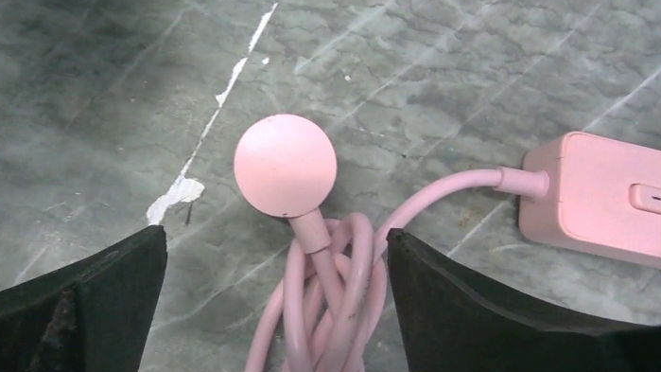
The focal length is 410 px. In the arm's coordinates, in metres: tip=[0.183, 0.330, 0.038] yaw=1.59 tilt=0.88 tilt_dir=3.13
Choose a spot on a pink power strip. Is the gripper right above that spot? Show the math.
Pink power strip: at (600, 215)
Going straight down, the gripper lands at: (276, 228)
Offset right in the picture ≈ 0.123 m
Offset up in the picture ≈ 0.008 m
Picture right, in the arm's axes = (cos(yaw), sin(yaw)) = (cos(1.59), sin(1.59)) = (-0.019, 1.000)
Picture up, in the arm's axes = (-sin(yaw), cos(yaw)) = (-1.000, -0.019)
Move = offset right × picture right + offset up × picture up = 0.123 × (-0.019, 1.000) + 0.008 × (-1.000, -0.019) = (-0.010, 0.123) m
Goal = tip + move = (0.183, 0.330) + (-0.010, 0.123) = (0.173, 0.453) m
Distance to move = √((-0.010)² + 0.123²) = 0.123 m
Lined up (within 0.02 m)? 0.123 ≥ 0.02, so no
